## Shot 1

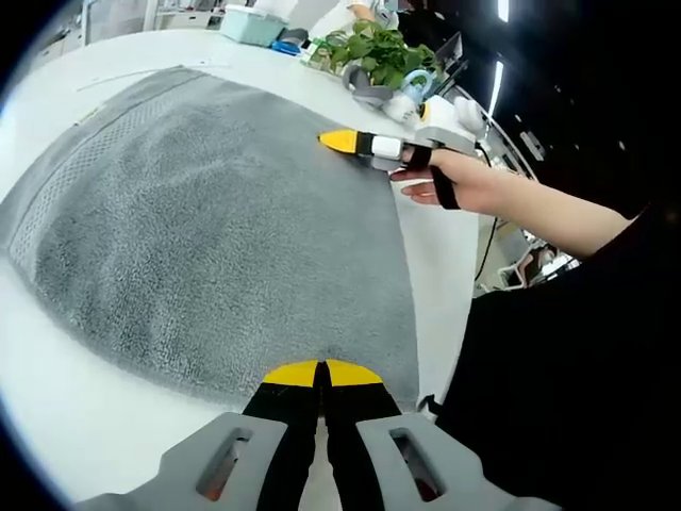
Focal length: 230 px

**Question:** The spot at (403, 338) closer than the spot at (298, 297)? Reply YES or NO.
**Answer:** NO

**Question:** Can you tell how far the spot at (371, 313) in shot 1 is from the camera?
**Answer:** The spot at (371, 313) in shot 1 appears at a camera distance of 14.9 centimetres.

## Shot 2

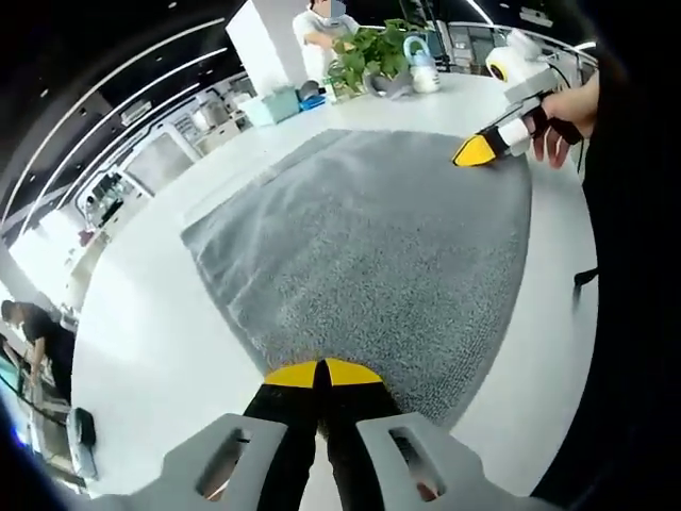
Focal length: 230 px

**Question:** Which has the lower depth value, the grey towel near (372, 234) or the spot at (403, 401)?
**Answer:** Weighing the grey towel near (372, 234) against the spot at (403, 401) for camera distance, the nearer is the spot at (403, 401).

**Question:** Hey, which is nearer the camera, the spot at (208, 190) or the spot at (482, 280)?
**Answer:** Between the spot at (482, 280) and the spot at (208, 190), the nearer to the camera turns out to be the spot at (482, 280).

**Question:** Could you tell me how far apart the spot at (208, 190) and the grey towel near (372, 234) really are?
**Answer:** Taking depth into account, the spot at (208, 190) and the grey towel near (372, 234) are 40.9 centimetres apart.

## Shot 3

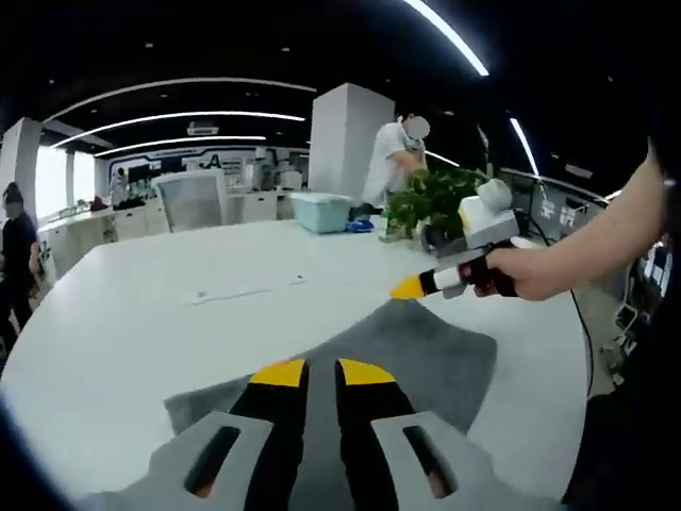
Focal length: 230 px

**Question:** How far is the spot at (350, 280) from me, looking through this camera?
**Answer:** The camera sees the spot at (350, 280) at a depth of 46.3 centimetres.

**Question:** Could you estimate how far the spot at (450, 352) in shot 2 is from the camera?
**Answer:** The spot at (450, 352) in shot 2 sits 10.1 centimetres from the camera.

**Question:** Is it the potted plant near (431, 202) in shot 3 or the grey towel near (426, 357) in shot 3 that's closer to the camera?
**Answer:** Of the potted plant near (431, 202) in shot 3 and the grey towel near (426, 357) in shot 3, nearest the camera position is the grey towel.

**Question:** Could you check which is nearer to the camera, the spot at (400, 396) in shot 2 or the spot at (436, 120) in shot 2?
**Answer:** Measured from the camera, the closer of the spot at (400, 396) in shot 2 and the spot at (436, 120) in shot 2 is the spot at (400, 396) in shot 2.

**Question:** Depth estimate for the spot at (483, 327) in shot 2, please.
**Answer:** The spot at (483, 327) in shot 2 lies at roughly 10.2 centimetres from the camera.

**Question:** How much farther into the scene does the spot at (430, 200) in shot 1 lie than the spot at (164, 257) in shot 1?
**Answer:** The difference in camera distance, the spot at (430, 200) in shot 1 minus the spot at (164, 257) in shot 1, is 16.2 centimetres.

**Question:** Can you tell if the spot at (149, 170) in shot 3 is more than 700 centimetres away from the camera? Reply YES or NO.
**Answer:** NO

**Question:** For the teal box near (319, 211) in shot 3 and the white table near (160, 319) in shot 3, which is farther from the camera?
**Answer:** Of the teal box near (319, 211) in shot 3 and the white table near (160, 319) in shot 3, the more distant from the viewpoint is the teal box.

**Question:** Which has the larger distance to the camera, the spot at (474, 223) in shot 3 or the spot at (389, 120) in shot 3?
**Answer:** Out of the spot at (474, 223) in shot 3 and the spot at (389, 120) in shot 3, the one further from the camera is the spot at (389, 120) in shot 3.

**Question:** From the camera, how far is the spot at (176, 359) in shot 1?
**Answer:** The spot at (176, 359) in shot 1 lies at roughly 8.2 centimetres from the camera.

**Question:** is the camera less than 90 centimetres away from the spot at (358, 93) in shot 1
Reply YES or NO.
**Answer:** YES

